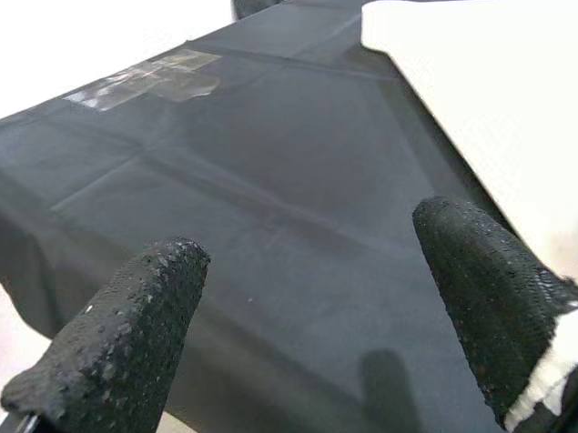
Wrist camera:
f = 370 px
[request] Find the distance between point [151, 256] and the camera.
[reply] Roughly 0.083 meters.
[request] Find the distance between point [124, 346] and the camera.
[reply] Roughly 0.062 meters.
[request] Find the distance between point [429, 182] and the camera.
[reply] Roughly 0.240 meters.
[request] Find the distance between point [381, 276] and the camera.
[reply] Roughly 0.194 meters.
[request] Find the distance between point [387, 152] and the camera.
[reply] Roughly 0.269 meters.
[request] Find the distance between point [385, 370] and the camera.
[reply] Roughly 0.159 meters.
